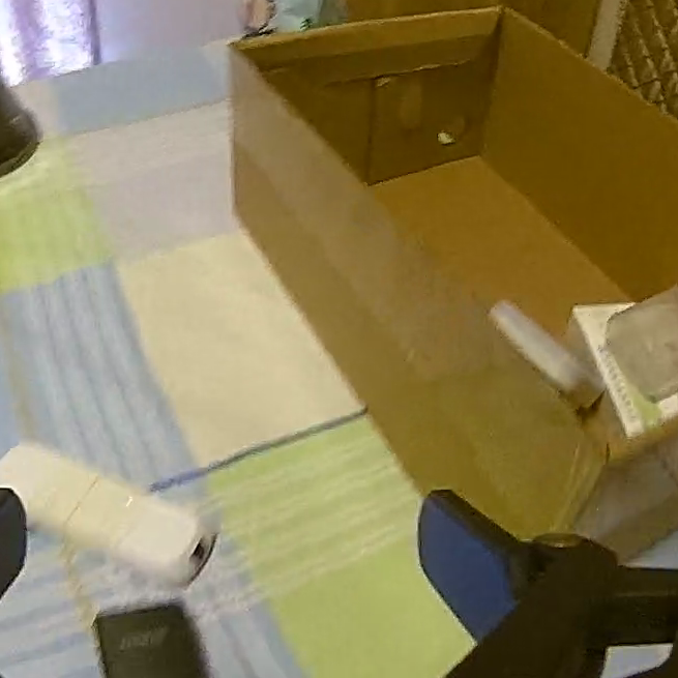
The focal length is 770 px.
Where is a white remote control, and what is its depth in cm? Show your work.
Pixel: (158, 538)
Endpoints: (86, 547), (115, 480)
Size in pixels = √((115 − 86)² + (547 − 480)²) = 73 px
Real size ≈ 3.4 cm
Depth = focal length × real size / size in pixels = 770 × 3.4 / 73 = 35.9 cm
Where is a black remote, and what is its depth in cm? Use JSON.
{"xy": [147, 650], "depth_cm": 29.3}
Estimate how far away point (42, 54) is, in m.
1.492
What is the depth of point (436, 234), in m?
0.512
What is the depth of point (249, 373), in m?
0.426
